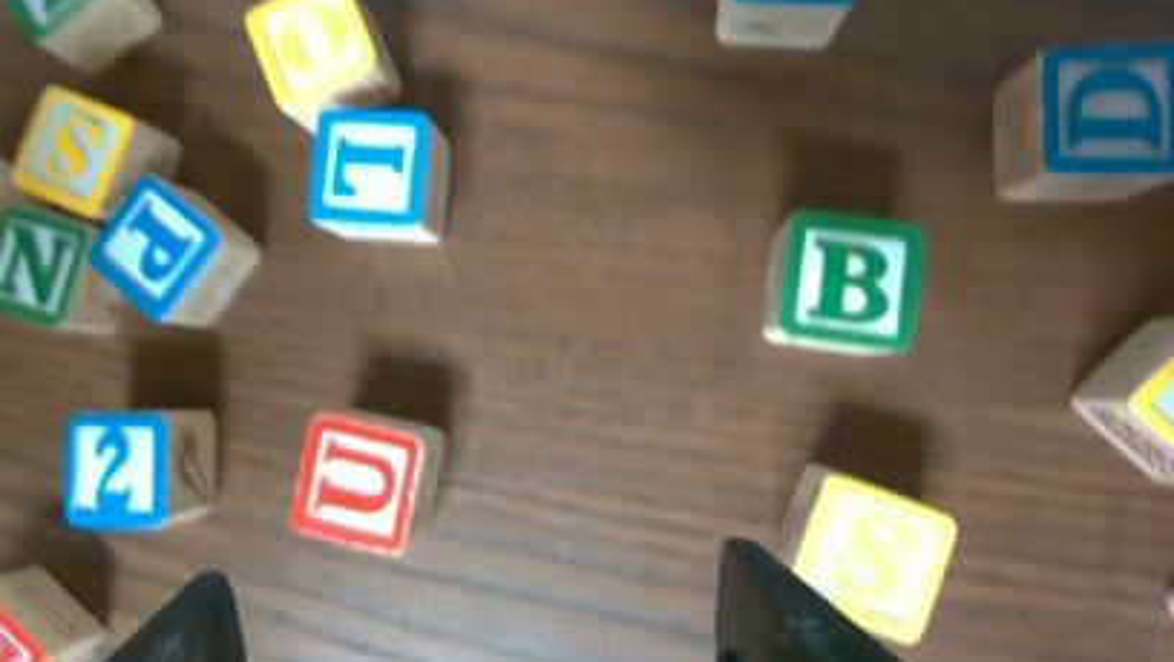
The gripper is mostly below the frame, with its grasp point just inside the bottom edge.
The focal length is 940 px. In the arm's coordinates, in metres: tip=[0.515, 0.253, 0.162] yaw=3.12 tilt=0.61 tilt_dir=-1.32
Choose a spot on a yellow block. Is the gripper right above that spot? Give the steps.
Yellow block: pixel (879, 539)
Spot straight below the gripper: (566, 516)
Offset right in the image: about 0.073 m
Offset up in the image: about -0.002 m
Image right, in the arm's axes = (cos(yaw), sin(yaw)) = (cos(3.12), sin(3.12)) = (-1.000, 0.022)
Image up, in the arm's axes = (-sin(yaw), cos(yaw)) = (-0.022, -1.000)
Move = offset right * image right + offset up * image up = 0.073 * (-1.000, 0.022) + (-0.002) * (-0.022, -1.000) = (-0.073, 0.004) m
Goal = tip + move = (0.515, 0.253) + (-0.073, 0.004) = (0.442, 0.257) m
Distance to move = sqrt((-0.073)^2 + 0.004^2) = 0.073 m
Lined up (within 0.02 m)? 0.073 >= 0.02, so no
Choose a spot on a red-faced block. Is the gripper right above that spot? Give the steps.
Red-faced block: pixel (375, 456)
Spot straight below the gripper: (566, 516)
Offset right in the image: about -0.044 m
Offset up in the image: about 0.016 m
Image right, in the arm's axes = (cos(yaw), sin(yaw)) = (cos(3.12), sin(3.12)) = (-1.000, 0.022)
Image up, in the arm's axes = (-sin(yaw), cos(yaw)) = (-0.022, -1.000)
Move = offset right * image right + offset up * image up = -0.044 * (-1.000, 0.022) + 0.016 * (-0.022, -1.000) = (0.044, -0.017) m
Goal = tip + move = (0.515, 0.253) + (0.044, -0.017) = (0.559, 0.236) m
Distance to move = sqrt(0.044^2 + (-0.017)^2) = 0.047 m
Lined up (within 0.02 m)? 0.047 >= 0.02, so no
